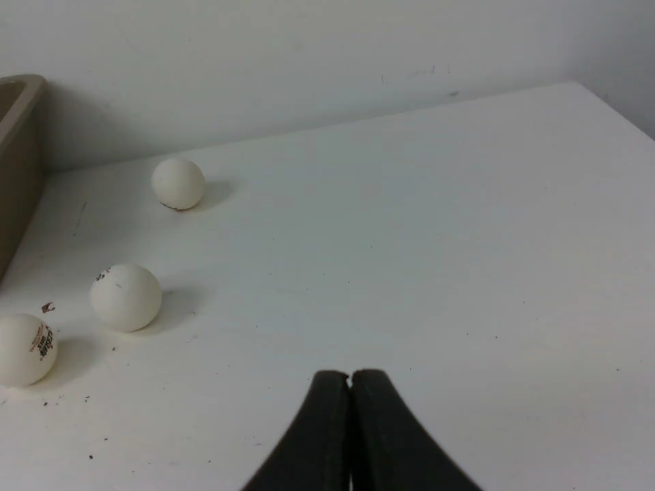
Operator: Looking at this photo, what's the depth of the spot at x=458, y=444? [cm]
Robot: 28.3 cm.
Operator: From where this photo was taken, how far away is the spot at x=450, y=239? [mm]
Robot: 410 mm.
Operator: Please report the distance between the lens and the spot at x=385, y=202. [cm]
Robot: 45.9 cm.
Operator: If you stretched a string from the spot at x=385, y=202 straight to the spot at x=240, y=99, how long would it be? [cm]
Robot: 18.7 cm.
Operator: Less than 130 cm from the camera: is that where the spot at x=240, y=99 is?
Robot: Yes.
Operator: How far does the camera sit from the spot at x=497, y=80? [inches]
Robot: 23.0 in.
